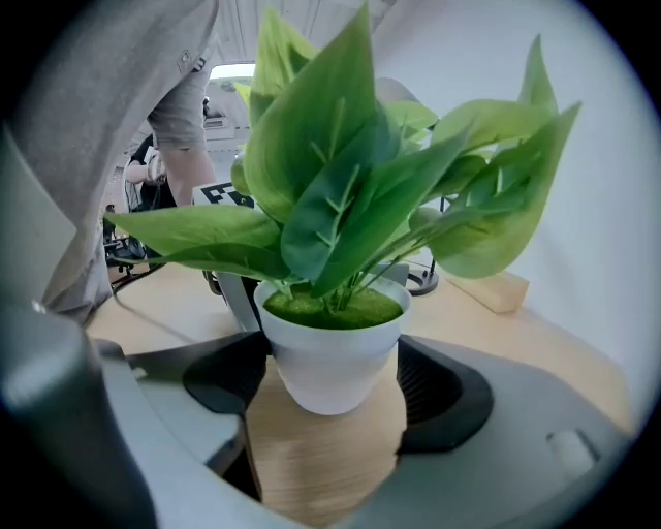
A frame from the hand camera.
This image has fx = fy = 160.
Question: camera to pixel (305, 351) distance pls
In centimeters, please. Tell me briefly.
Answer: Seen from the camera, pixel (305, 351) lies at a depth of 6.2 cm.

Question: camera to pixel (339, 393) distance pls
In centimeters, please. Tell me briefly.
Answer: Seen from the camera, pixel (339, 393) lies at a depth of 7.0 cm.

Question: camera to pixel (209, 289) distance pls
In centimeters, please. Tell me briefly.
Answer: Seen from the camera, pixel (209, 289) lies at a depth of 28.1 cm.

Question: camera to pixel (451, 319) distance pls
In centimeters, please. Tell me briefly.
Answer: Seen from the camera, pixel (451, 319) lies at a depth of 24.4 cm.

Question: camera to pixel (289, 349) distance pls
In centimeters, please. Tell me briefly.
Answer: Seen from the camera, pixel (289, 349) lies at a depth of 6.6 cm.

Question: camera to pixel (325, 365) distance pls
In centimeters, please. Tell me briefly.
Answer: Seen from the camera, pixel (325, 365) lies at a depth of 6.3 cm.

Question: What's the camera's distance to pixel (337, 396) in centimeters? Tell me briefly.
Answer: Pixel (337, 396) sits 7.1 cm from the camera.

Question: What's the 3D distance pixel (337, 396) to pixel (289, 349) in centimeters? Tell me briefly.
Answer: distance from pixel (337, 396) to pixel (289, 349) is roughly 4.1 cm

